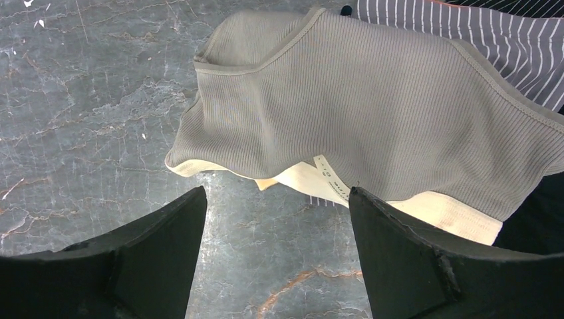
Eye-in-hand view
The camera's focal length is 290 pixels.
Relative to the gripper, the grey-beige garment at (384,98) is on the right.
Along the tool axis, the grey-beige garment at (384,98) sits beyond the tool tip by 0.06 m.
